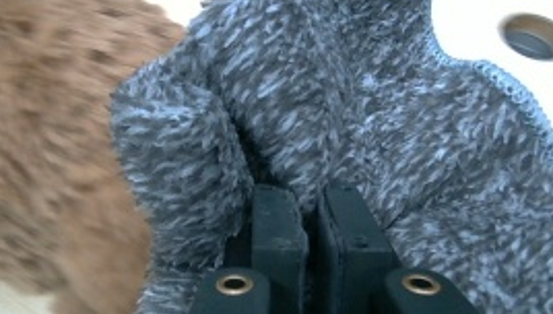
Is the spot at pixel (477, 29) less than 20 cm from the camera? no
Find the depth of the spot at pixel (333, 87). 11.2 cm
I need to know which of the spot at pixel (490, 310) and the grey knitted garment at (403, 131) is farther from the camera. the grey knitted garment at (403, 131)
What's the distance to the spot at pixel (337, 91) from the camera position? 11.7 cm
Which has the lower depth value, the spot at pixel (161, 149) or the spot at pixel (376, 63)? the spot at pixel (161, 149)
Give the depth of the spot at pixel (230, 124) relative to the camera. 9.4 cm
